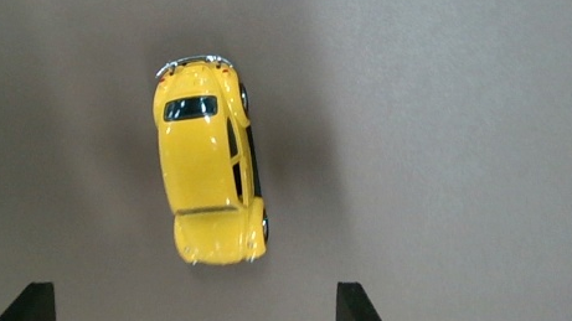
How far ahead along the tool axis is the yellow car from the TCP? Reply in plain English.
Depth-wise, along the approach, the yellow car lies in front of the fingers by 58 mm.
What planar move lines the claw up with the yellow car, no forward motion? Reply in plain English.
To point right at the yellow car, I need to shift 1 mm right and 35 mm up.
